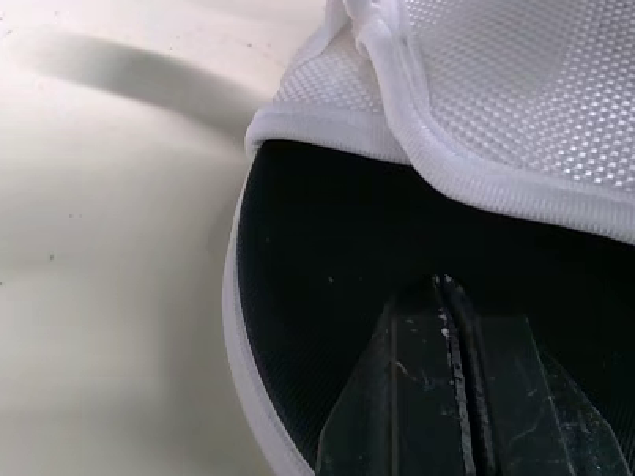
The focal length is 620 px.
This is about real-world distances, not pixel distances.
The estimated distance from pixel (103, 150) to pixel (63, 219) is 2.3 cm.
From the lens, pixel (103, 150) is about 15.0 cm away.
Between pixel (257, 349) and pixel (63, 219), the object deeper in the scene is pixel (63, 219).
